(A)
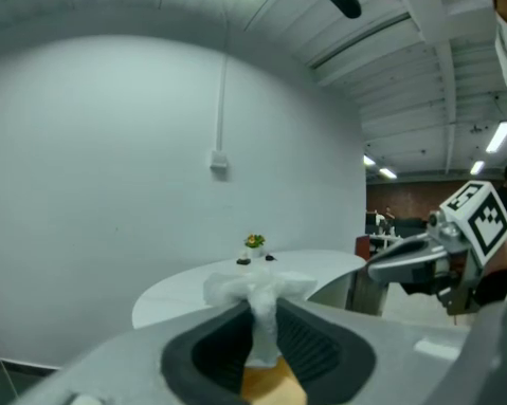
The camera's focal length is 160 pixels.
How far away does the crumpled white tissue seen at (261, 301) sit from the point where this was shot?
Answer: Approx. 0.088 metres.
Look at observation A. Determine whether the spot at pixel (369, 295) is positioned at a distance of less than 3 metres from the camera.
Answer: Yep.
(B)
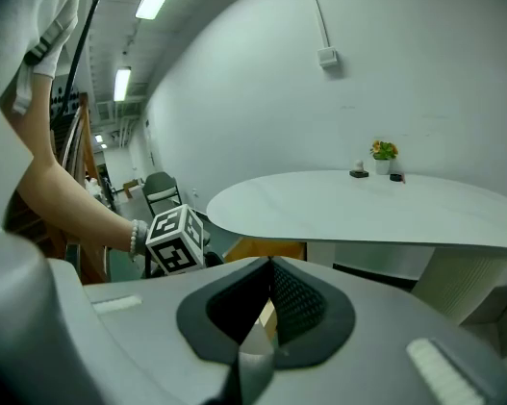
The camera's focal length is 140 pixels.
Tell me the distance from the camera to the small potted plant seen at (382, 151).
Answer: Approx. 0.422 metres.
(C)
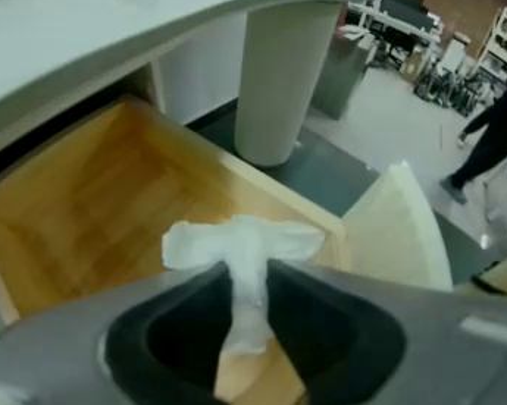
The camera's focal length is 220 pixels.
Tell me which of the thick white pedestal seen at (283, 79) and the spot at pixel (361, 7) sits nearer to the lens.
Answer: The thick white pedestal seen at (283, 79).
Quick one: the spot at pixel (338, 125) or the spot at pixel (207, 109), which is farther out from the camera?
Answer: The spot at pixel (338, 125).
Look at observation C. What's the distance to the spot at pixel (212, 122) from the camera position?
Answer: Approx. 0.996 metres.
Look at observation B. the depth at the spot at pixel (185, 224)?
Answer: Approx. 0.224 metres.
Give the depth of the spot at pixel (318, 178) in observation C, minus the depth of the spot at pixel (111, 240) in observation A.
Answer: 0.367 metres.
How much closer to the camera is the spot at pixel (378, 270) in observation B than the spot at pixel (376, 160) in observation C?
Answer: 0.841 metres.
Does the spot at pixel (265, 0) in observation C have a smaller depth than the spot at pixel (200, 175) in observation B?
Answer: Yep.
